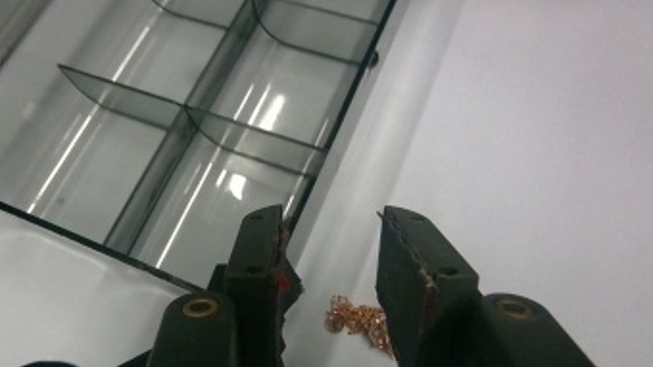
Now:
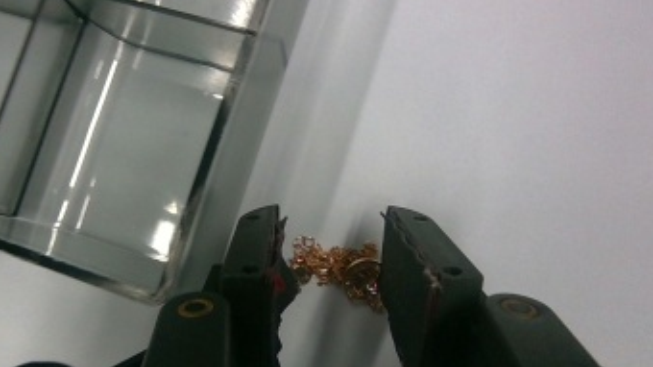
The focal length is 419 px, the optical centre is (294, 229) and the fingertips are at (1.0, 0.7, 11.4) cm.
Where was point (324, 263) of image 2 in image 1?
[354, 316]
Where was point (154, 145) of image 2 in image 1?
[232, 222]
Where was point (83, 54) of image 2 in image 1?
[189, 154]
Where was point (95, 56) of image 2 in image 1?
[196, 155]
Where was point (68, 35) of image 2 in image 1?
[183, 140]
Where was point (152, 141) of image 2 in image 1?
[231, 219]
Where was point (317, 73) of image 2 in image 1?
[355, 180]
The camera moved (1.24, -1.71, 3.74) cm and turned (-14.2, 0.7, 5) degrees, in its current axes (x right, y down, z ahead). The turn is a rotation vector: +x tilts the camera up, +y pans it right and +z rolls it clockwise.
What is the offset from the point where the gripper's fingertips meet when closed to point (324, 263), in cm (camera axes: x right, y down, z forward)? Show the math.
Same point in image 1: (354, 316)
Lens distortion: small
Corrected for the turn = (354, 316) rotated by (14.2, -0.7, -5) degrees = (350, 206)
Disparity in y = 206 − 263 = -57 px
Pixels from centre = 206 − 229 = -23 px
Depth = (focal length × move down − pixels from centre × move ahead) ÷ disparity = (419 × (-1.71) − (-23) × 3.74) ÷ (-57) = (-716.49 − (-86.02)) ÷ (-57) = -630.47 ÷ (-57) = 11.1 cm
Right of the camera = (x − centre x) × depth ÷ focal length = (324 − 294) × 11.1 ÷ 419 = 0.8 cm
Down from the camera = (y − centre y) × depth ÷ focal length = (263 − 229) × 11.1 ÷ 419 = 0.9 cm
Offset = (right, down, depth) − fingertips = (0.8, 0.9, 11.1) − (1.0, 0.7, 11.4) = (-0.2, 0.2, -0.3) cm
Between the fingers? yes
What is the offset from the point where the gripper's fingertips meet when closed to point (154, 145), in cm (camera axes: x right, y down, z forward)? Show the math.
Same point in image 1: (232, 222)
Lens distortion: small
Corrected for the turn = (232, 222) rotated by (14.2, -0.7, -5) degrees = (219, 122)
Disparity in x = 219 − 154 = 65 px
Pixels from centre = 219 − 294 = -75 px
Depth = (focal length × move right − pixels from centre × move ahead) ÷ disparity = (419 × 1.24 − (-75) × 3.74) ÷ 65 = (519.56 − (-280.5)) ÷ 65 = 800.06 ÷ 65 = 12.3 cm
Right of the camera = (x − centre x) × depth ÷ focal length = (154 − 294) × 12.3 ÷ 419 = -4.1 cm
Down from the camera = (y − centre y) × depth ÷ focal length = (145 − 229) × 12.3 ÷ 419 = -2.5 cm
Offset = (right, down, depth) − fingertips = (-4.1, -2.5, 12.3) − (1.0, 0.7, 11.4) = (-5.1, -3.2, 0.9) cm
Between the fingers? no
